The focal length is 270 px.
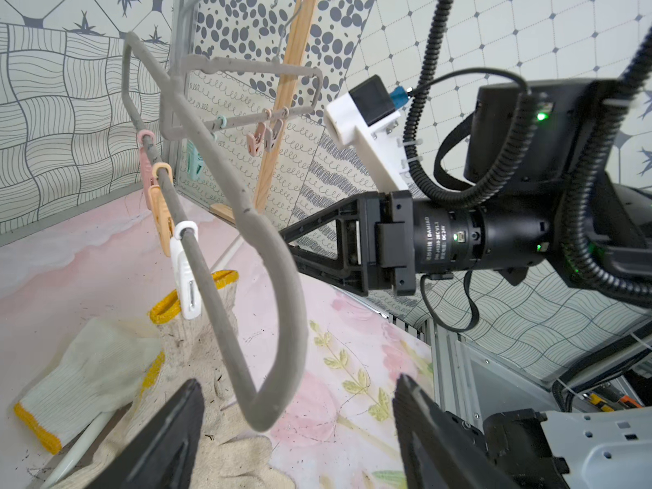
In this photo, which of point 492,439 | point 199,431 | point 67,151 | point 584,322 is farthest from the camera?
point 584,322

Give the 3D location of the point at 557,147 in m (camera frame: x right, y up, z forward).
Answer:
(0.135, 0.054, 0.176)

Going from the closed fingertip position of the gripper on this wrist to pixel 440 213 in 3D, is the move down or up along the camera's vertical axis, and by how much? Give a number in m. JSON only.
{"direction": "up", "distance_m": 0.069}

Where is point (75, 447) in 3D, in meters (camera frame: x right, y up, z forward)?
(-0.241, -0.183, 0.244)

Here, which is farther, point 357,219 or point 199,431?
point 357,219

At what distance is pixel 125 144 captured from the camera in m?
0.522

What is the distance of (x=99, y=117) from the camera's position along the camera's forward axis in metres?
0.443

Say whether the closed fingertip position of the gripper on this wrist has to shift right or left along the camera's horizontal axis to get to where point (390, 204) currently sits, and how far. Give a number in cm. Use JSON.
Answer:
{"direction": "right", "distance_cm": 5.0}

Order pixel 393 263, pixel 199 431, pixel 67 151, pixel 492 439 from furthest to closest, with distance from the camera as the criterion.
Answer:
pixel 67 151 → pixel 492 439 → pixel 393 263 → pixel 199 431

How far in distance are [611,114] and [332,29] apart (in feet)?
1.417

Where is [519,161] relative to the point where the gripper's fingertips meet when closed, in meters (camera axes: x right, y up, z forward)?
(0.117, 0.092, 0.069)

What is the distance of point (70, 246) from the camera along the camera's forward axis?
1.317 feet

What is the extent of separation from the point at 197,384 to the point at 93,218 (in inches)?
21.36

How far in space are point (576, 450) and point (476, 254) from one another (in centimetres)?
25.6

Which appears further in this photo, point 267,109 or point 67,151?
point 267,109

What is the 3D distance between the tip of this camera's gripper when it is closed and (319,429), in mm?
345

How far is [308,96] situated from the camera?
0.520 m

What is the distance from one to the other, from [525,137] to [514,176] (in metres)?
0.030

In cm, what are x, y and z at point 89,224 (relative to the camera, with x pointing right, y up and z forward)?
(-41.9, 3.3, 44.4)

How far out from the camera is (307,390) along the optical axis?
415mm

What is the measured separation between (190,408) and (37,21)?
0.513 meters

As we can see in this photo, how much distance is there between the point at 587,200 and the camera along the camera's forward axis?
0.190 meters

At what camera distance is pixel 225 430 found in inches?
12.75

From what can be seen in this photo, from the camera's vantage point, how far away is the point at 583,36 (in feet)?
1.315

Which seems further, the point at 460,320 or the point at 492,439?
the point at 460,320

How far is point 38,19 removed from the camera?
1.013ft

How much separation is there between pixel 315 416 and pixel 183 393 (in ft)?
1.212
